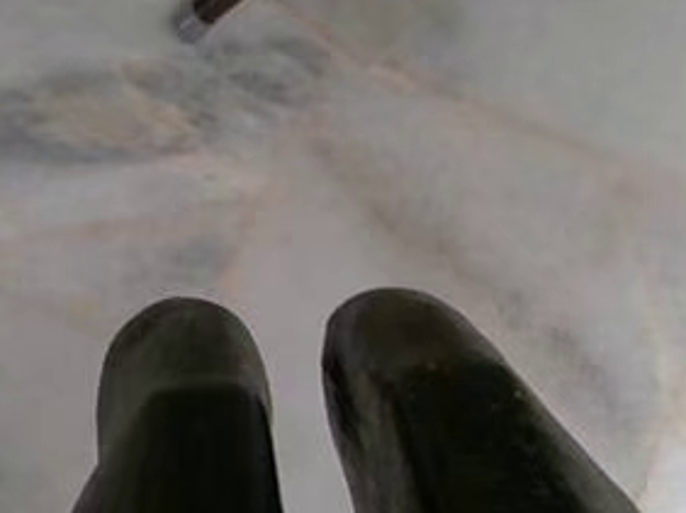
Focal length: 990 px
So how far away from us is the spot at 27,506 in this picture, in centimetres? 63.4
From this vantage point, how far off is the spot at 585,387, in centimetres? 67.9
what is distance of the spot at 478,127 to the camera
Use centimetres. 71.0
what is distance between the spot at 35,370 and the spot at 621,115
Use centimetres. 44.3
